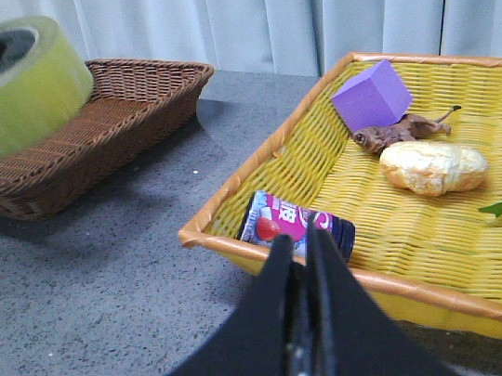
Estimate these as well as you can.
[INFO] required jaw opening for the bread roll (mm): 49
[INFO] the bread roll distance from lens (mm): 400
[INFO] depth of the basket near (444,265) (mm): 353
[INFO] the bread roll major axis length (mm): 93
